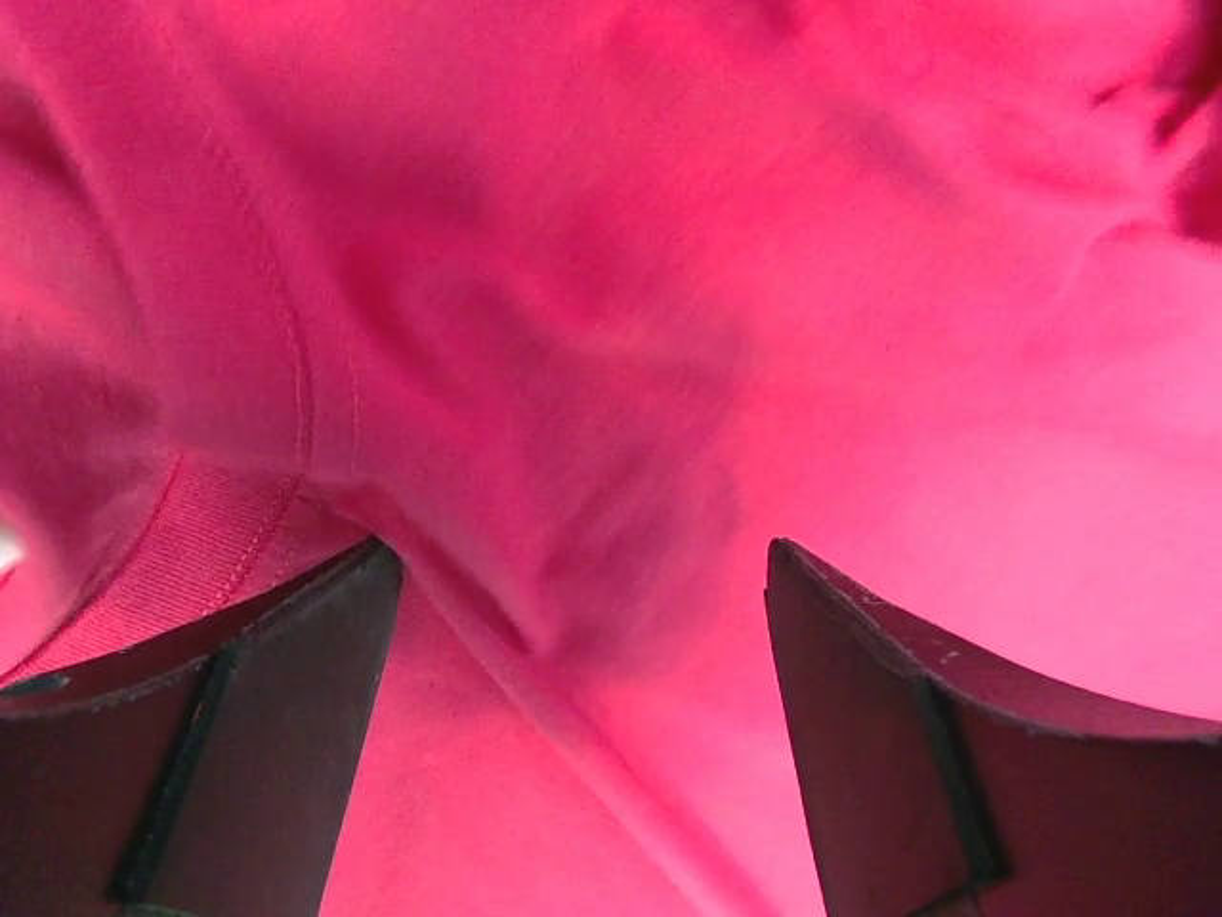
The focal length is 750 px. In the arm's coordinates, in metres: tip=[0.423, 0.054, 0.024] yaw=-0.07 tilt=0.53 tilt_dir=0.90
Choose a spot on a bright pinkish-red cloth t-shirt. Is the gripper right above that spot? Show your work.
Bright pinkish-red cloth t-shirt: at (579, 300)
Where the gripper would land: (568, 533)
Gap right in the image ≈ 0.004 m
Gap up in the image ≈ 0.047 m
Image right, in the arm's axes = (cos(yaw), sin(yaw)) = (cos(-0.07), sin(-0.07)) = (0.998, -0.070)
Image up, in the arm's axes = (-sin(yaw), cos(yaw)) = (0.070, 0.998)
Move = gap right × image right + gap up × image up = 0.004 × (0.998, -0.070) + 0.047 × (0.070, 0.998) = (0.007, 0.047) m
Target = tip + move = (0.423, 0.054) + (0.007, 0.047) = (0.430, 0.101) m
Distance to move = √(0.007² + 0.047²) = 0.048 m
Lined up (within 0.02 m)? 0.048 ≥ 0.02, so no
